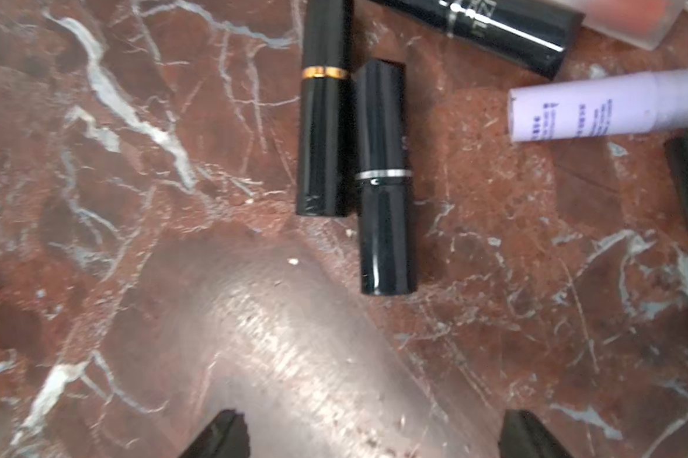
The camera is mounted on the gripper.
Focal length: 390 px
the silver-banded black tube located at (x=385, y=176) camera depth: 132 millimetres
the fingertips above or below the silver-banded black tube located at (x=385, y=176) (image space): below
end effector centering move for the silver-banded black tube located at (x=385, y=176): right 3 millimetres, then up 36 millimetres
